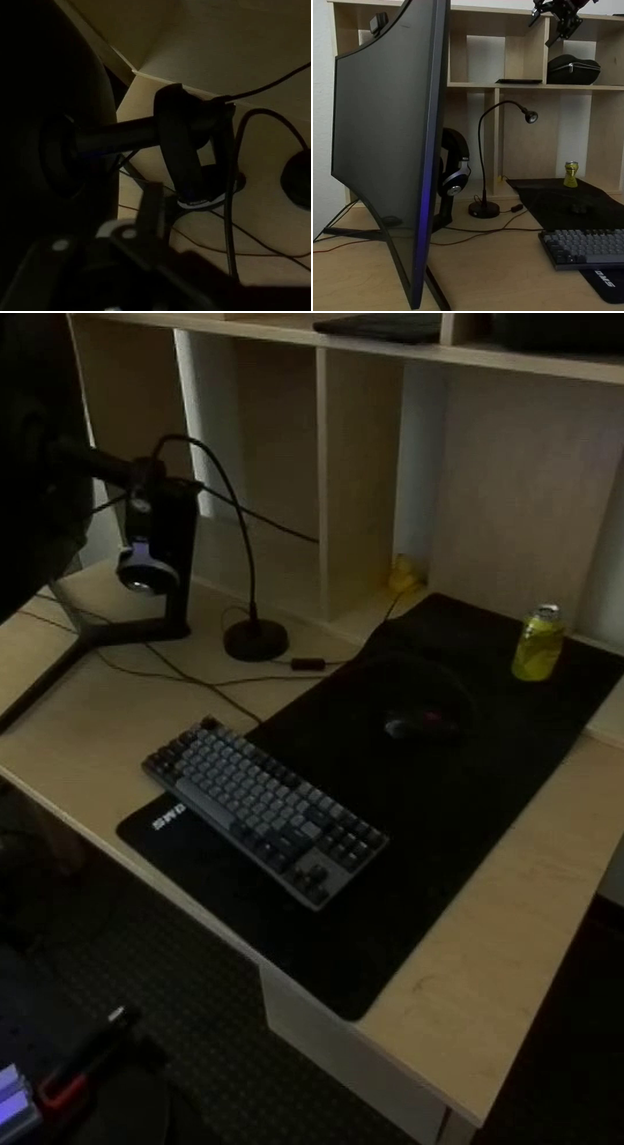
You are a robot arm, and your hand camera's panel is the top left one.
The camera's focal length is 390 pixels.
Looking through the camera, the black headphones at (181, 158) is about 52.9 cm away.
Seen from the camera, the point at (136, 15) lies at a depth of 92.0 cm.
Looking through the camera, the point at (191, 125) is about 53.2 cm away.
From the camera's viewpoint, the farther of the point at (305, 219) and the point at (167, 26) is the point at (167, 26).
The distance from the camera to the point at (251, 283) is 69.6 cm.
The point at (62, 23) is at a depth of 68.0 cm.
